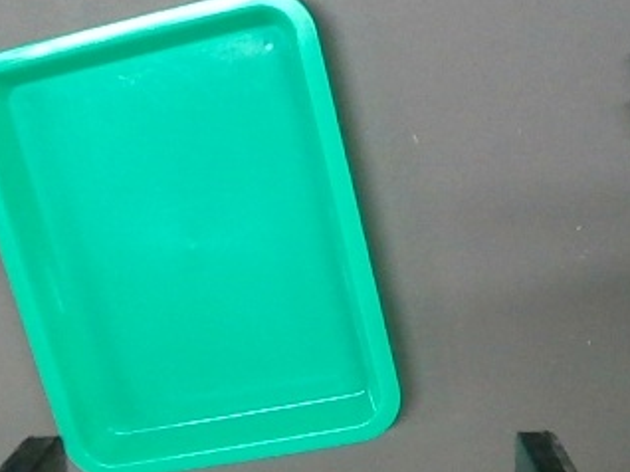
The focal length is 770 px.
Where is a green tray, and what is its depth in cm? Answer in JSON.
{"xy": [181, 236], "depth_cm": 57.3}
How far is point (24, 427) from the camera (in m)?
0.619
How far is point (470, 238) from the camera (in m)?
0.554
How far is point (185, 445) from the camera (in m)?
0.591
